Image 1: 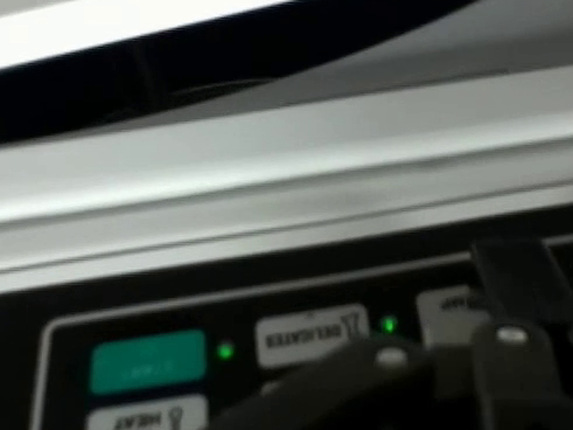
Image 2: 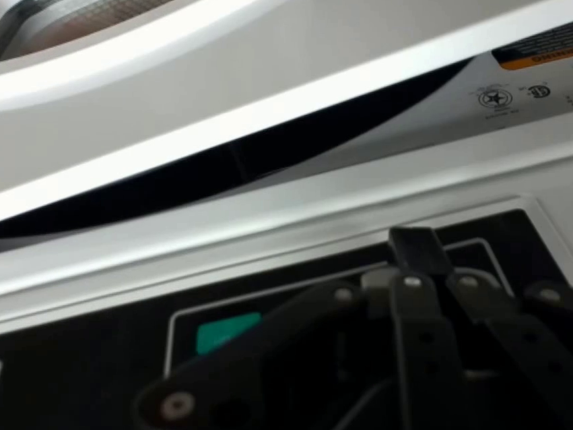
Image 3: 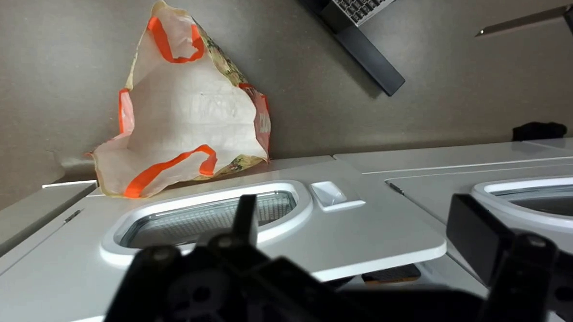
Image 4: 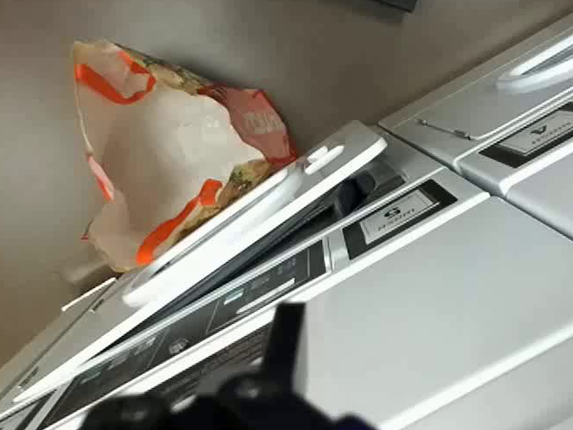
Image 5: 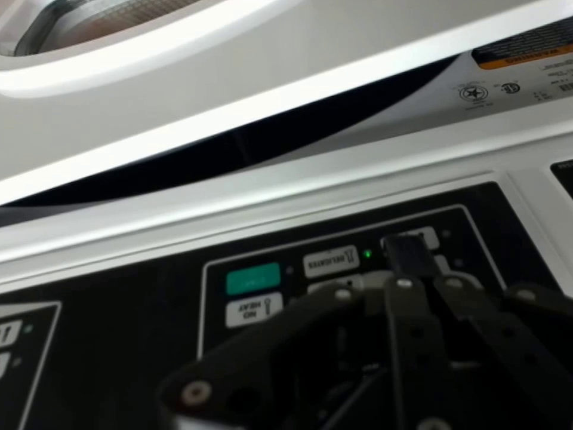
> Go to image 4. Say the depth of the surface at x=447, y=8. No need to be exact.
Looks like 156 cm.
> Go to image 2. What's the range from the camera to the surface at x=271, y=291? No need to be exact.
That's 19 cm.
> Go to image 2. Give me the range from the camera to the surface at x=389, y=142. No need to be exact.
26 cm from the camera.
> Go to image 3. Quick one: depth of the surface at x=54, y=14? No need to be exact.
106 cm, roughly.
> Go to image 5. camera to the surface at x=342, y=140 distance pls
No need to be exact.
Depth: 27 cm.
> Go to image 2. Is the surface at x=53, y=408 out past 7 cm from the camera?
yes
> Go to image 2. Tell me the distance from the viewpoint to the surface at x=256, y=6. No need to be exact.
Roughly 28 cm from the viewpoint.
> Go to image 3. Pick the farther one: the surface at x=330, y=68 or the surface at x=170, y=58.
My answer is the surface at x=330, y=68.
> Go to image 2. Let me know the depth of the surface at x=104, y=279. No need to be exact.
21 cm, roughly.
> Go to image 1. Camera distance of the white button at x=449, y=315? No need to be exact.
Close to 18 cm.
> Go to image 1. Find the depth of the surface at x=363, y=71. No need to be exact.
Approximately 26 cm.
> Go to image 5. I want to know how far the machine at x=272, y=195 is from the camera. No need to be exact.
Around 22 cm.
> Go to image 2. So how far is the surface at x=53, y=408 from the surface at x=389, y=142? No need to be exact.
That's roughly 19 cm.
